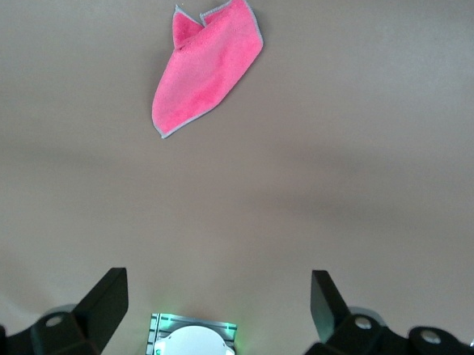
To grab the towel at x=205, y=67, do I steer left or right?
left
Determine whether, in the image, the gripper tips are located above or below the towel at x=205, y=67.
below
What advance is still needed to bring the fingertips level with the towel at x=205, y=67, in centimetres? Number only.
36.2
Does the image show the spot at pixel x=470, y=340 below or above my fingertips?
below
